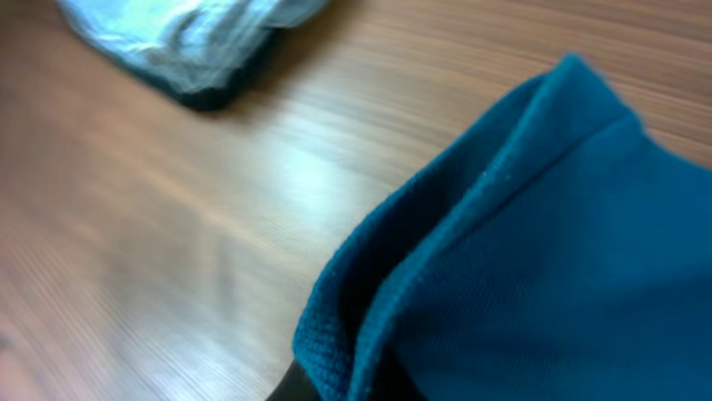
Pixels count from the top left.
nearest pick (point [333, 339], point [373, 19]) - Point [333, 339].
distance between point [333, 339] and point [373, 19] - 324 mm.
point [201, 247] camera range - 336 mm.
line length point [530, 76] to point [561, 214] - 109 mm.
point [30, 174] depth - 436 mm.
point [340, 129] or point [561, 214] farther away - Point [340, 129].
depth at point [530, 76] - 278 mm.
measured distance point [201, 247] to point [340, 129] - 169 mm.
